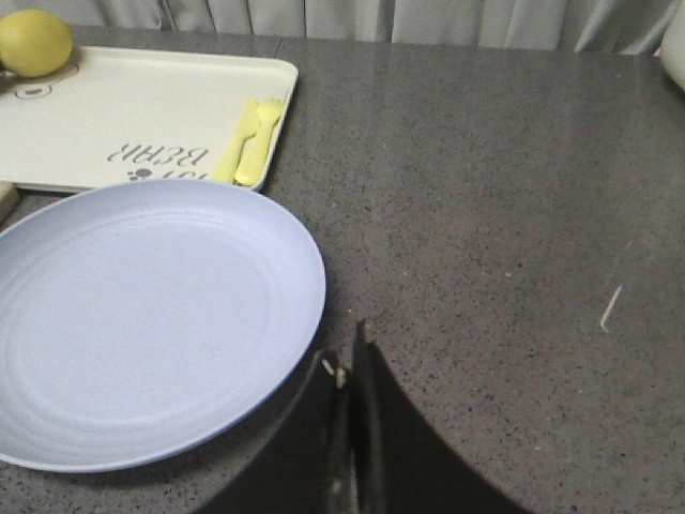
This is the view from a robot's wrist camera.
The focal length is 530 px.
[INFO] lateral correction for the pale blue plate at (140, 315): left
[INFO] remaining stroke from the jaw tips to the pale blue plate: 20.7 cm
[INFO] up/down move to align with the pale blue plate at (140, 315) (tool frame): 9.3 cm down
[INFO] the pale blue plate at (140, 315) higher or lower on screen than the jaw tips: higher
